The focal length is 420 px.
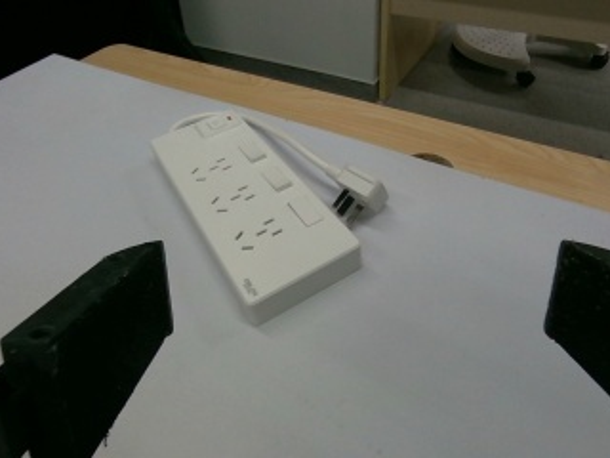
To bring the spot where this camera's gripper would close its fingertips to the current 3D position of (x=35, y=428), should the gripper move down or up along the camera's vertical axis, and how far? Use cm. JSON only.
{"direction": "down", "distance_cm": 2.2}

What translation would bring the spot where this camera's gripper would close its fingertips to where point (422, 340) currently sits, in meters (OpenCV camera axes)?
(0.059, 0.062, 0.139)

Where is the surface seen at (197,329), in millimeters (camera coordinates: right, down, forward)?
(-70, 65, 273)

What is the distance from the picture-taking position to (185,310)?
11.16 inches

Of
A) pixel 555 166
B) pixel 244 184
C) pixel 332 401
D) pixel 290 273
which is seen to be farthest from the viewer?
pixel 555 166

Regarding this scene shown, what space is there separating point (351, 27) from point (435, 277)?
1.40 m

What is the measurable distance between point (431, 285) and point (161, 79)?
1.534ft

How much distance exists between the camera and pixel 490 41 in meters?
1.64

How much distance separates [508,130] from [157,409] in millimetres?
1478

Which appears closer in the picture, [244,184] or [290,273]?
[290,273]

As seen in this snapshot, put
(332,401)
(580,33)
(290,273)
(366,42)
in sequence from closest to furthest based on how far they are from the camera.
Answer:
1. (332,401)
2. (290,273)
3. (580,33)
4. (366,42)

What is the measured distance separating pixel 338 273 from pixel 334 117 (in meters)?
0.24

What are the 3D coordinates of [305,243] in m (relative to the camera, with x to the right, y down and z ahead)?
(0.001, 0.010, 0.279)

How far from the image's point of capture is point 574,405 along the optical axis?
8.53 inches

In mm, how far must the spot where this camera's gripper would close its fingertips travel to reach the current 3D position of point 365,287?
175

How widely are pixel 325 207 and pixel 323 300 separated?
0.07 m

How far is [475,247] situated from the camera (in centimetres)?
29.5

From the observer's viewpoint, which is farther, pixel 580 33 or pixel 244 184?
pixel 580 33

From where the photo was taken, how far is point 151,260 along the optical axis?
8.5cm

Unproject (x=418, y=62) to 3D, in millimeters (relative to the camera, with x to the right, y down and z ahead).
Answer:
(496, -728, 1786)

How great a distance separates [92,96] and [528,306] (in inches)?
20.06

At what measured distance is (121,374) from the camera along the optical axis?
0.07 metres

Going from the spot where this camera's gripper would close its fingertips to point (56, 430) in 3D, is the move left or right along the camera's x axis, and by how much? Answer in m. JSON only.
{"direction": "left", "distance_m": 0.049}

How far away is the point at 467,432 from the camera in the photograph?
21.3cm

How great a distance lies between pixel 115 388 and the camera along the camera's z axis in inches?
2.86

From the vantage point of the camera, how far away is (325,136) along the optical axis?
40.3 cm
